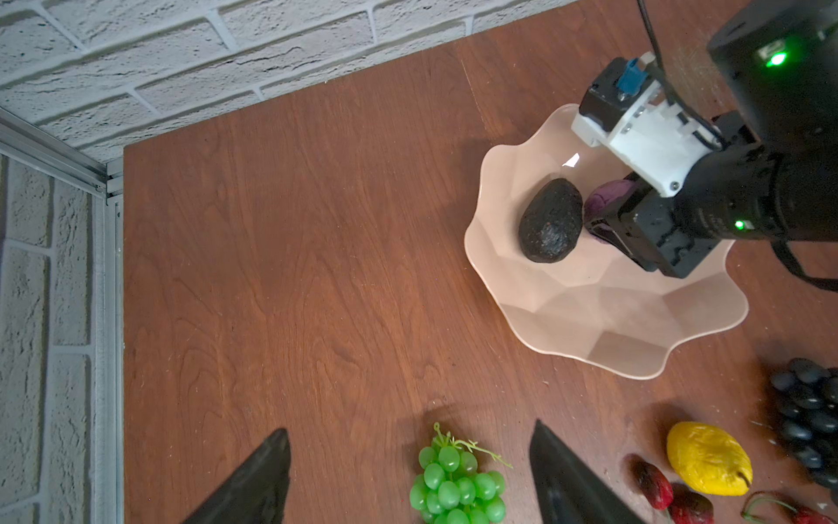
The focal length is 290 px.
Query: If the camera's axes are x right, y down, z forward, what are the coordinates of the blackish avocado relative to the camera, in cm?
Result: (13.8, -4.6, 29.2)
Query: so where's the lemon relative to the camera? x, y, z please, in cm, axes x right, y down, z forward.
Result: (24.7, 14.5, 24.5)
